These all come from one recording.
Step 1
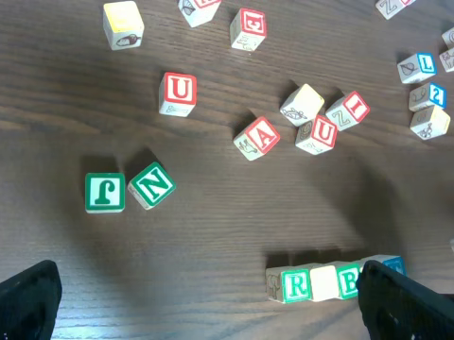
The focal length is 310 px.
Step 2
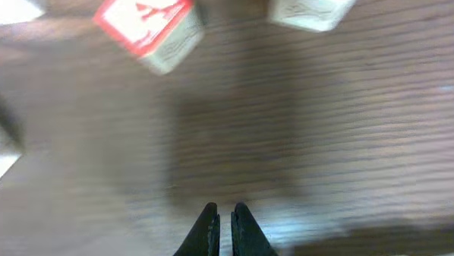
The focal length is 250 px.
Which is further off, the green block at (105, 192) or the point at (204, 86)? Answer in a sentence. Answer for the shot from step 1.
The more distant is the point at (204, 86).
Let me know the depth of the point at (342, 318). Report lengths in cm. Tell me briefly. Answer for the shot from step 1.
About 33.9 centimeters from the camera.
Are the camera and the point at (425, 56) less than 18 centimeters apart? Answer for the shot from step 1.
no
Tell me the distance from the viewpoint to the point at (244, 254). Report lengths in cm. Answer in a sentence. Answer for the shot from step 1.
I'd say 31.0 centimeters.
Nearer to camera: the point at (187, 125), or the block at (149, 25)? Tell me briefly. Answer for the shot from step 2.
The block at (149, 25).
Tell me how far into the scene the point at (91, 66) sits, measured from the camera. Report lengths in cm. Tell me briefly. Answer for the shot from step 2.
13.4 centimeters or so.
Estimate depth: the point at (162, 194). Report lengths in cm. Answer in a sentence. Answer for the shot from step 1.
I'd say 25.9 centimeters.
